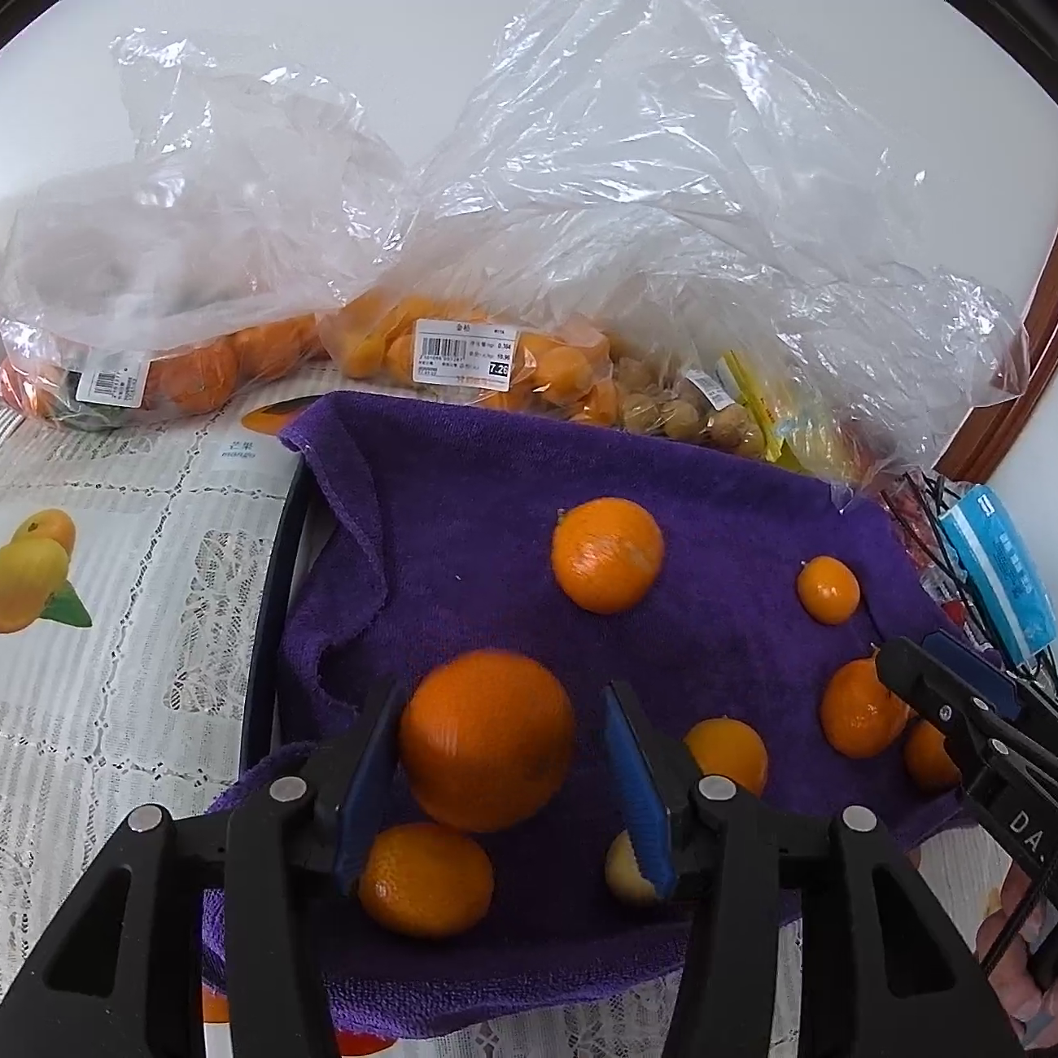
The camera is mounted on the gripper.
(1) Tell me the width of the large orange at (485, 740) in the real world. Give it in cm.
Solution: 3.8 cm
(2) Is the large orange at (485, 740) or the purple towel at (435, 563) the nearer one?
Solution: The large orange
